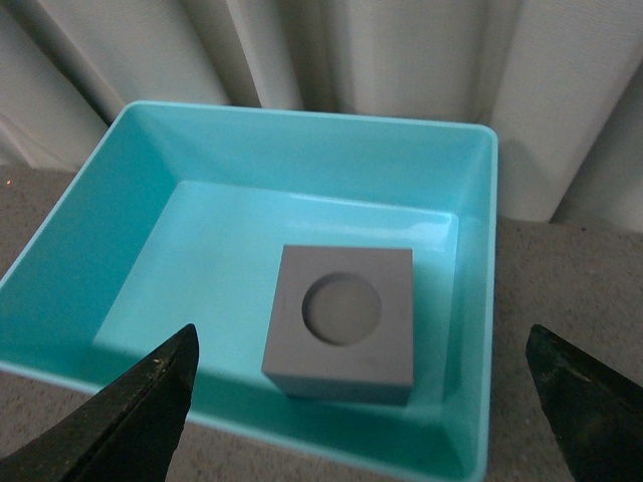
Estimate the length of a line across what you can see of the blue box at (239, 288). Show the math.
True size ≈ 32.1 cm
Opposite edges: (7, 273), (493, 306)
Size in the image = √((493 - 7)² + (306 - 273)²) = 487 px
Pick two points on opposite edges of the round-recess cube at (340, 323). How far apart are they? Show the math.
True size ≈ 9.0 cm
Opposite edges: (270, 322), (412, 326)
Size in the image = √((412 - 270)² + (326 - 322)²) = 142 px
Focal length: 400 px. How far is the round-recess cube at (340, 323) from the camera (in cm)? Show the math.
Distance from the camera = focal length · true size / size in the image = 400 · 9.0 / 142 = 25.4 cm
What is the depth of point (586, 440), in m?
0.081
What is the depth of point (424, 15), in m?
0.255
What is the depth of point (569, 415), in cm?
8.5
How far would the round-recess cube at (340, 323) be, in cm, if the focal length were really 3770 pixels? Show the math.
Distance from the camera = focal length · true size / size in the image = 3770 · 9.0 / 142 = 238.9 cm
